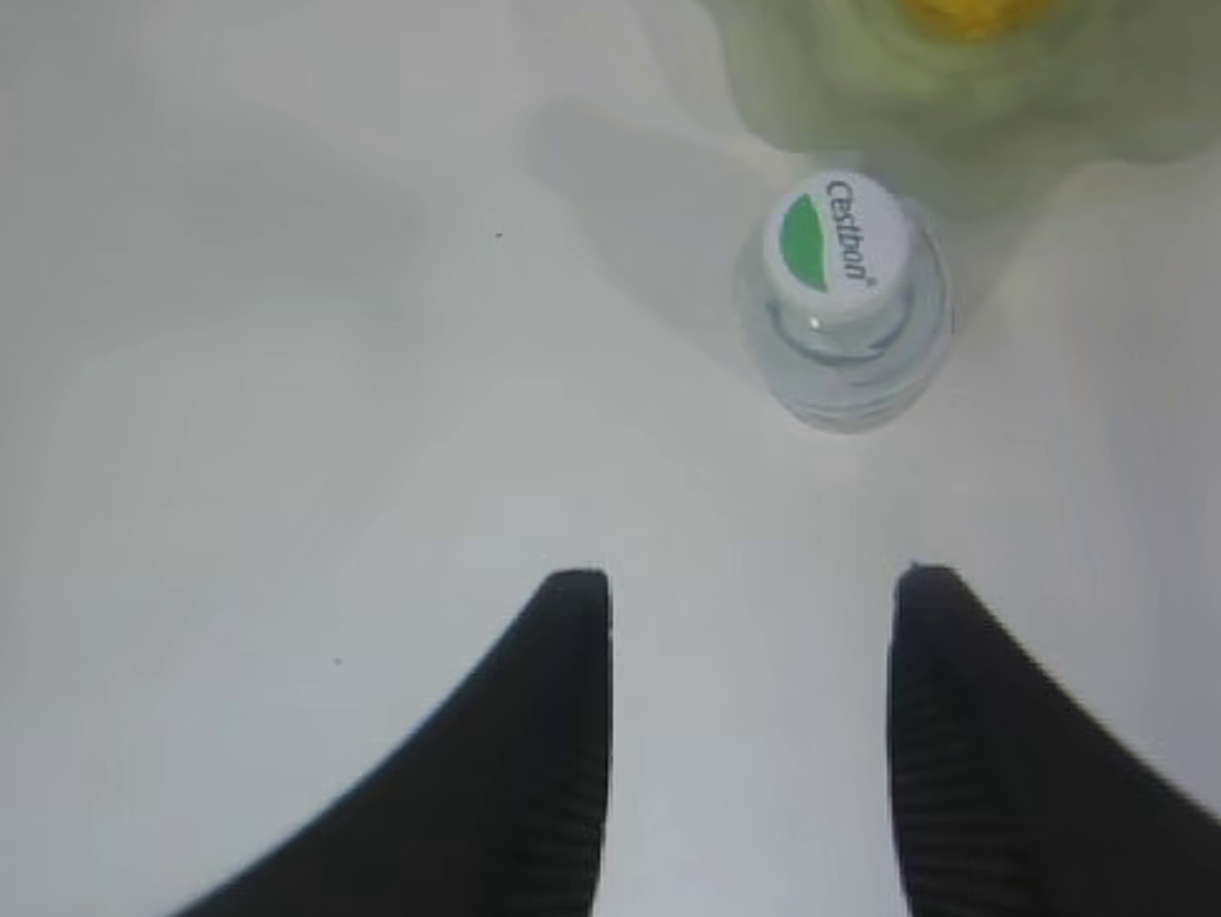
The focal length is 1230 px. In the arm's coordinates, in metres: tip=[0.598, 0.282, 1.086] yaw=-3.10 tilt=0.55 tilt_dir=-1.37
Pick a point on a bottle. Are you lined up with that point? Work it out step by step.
Bottle: at (842, 297)
Going straight down, the gripper lands at: (820, 586)
Error right in the image ~ 0.010 m
Error up in the image ~ 0.064 m
Image right, in the arm's axes = (cos(yaw), sin(yaw)) = (cos(-3.10), sin(-3.10)) = (-0.999, -0.042)
Image up, in the arm's axes = (-sin(yaw), cos(yaw)) = (0.042, -0.999)
Move = error right * image right + error up * image up = 0.010 * (-0.999, -0.042) + 0.064 * (0.042, -0.999) = (-0.007, -0.064) m
New position = tip + move = (0.598, 0.282) + (-0.007, -0.064) = (0.591, 0.218) m
Distance to move = sqrt((-0.007)**2 + (-0.064)**2) = 0.064 m
Lined up (within 0.02 m)? 0.064 >= 0.02, so no
